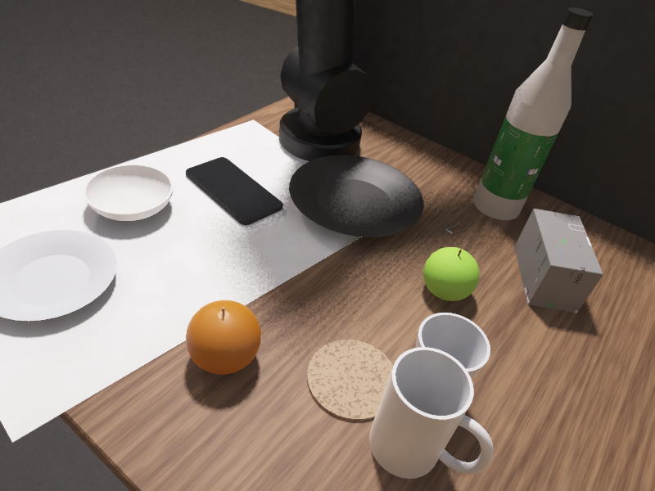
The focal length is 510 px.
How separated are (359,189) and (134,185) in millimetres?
337

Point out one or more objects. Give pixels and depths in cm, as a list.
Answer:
- plate (356, 195): 78.5 cm
- coaster (349, 379): 54.0 cm
- box (557, 261): 61.9 cm
- phone (234, 191): 75.0 cm

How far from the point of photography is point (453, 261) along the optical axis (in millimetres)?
612

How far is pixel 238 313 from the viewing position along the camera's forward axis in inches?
19.93

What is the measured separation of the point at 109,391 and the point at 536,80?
63.5 cm

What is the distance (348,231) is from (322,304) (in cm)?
12.9

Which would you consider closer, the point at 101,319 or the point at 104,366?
the point at 104,366

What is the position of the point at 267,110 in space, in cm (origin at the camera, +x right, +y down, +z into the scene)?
(-11.4, -25.6, 96.1)

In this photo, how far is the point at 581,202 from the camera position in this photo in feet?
2.741

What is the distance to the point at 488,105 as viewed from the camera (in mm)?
854

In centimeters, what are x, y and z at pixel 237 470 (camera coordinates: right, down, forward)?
(-8.1, 20.4, 45.9)

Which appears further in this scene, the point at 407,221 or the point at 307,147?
the point at 307,147

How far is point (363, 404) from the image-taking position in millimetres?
520

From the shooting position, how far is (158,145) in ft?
7.483

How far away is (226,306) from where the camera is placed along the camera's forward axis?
1.672 feet

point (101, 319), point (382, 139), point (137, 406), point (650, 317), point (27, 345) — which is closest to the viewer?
point (137, 406)

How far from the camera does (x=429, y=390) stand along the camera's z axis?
485 mm

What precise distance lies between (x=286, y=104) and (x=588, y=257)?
24.21 inches
